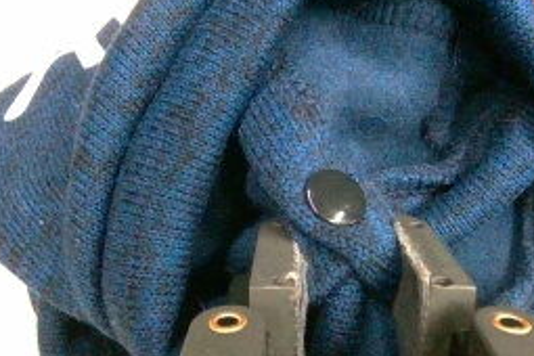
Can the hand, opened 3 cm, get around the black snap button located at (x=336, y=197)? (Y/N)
Y.

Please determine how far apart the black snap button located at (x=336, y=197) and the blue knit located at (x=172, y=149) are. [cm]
3.2 cm.

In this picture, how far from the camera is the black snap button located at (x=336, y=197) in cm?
8.9 cm.

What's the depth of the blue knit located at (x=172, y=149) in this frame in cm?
8.2 cm.

